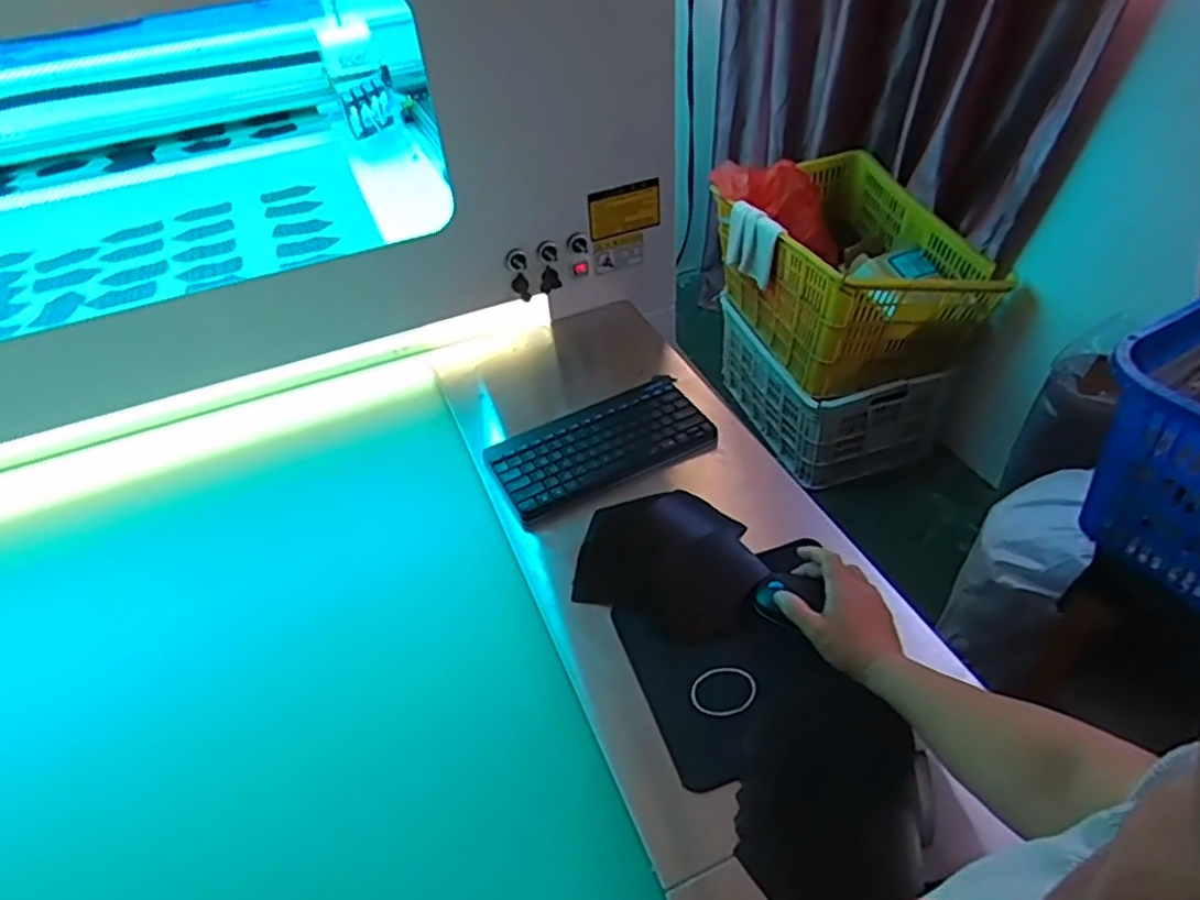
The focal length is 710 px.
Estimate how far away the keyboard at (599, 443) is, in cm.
91.8
